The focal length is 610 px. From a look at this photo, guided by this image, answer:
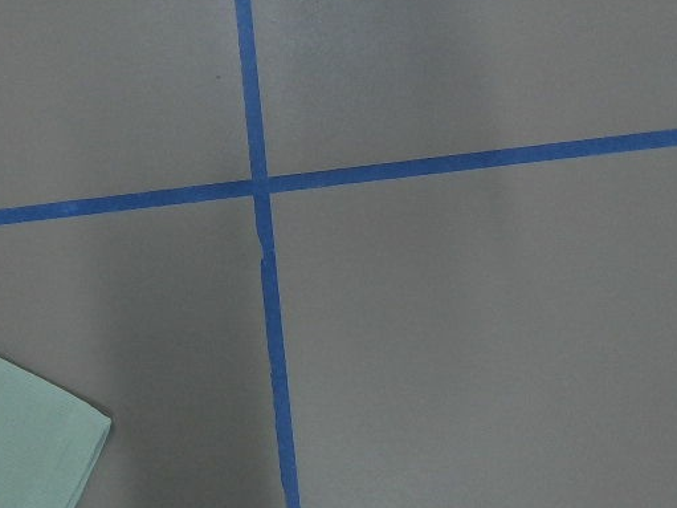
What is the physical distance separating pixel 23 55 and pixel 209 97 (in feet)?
0.410

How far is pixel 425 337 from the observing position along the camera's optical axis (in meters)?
0.371

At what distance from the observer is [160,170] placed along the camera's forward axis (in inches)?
15.00

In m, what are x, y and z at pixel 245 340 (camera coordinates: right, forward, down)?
(-0.057, 0.374, 0.053)

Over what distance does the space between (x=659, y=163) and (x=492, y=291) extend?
0.415ft

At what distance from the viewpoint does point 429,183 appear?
376mm

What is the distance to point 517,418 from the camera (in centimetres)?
36.7

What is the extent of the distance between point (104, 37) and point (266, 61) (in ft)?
0.347

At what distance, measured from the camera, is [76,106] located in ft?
1.261

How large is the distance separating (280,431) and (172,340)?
8.6 cm

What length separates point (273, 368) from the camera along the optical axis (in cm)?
37.2

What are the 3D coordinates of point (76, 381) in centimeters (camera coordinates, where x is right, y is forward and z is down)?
(-16.2, 37.5, 7.9)

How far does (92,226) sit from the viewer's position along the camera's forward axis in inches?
14.97

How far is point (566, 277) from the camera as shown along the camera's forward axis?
1.218 ft

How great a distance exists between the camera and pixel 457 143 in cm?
37.7

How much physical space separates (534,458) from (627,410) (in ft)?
0.202

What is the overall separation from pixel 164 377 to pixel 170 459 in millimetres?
50

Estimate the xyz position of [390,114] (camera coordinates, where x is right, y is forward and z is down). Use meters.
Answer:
(0.032, 0.379, -0.086)
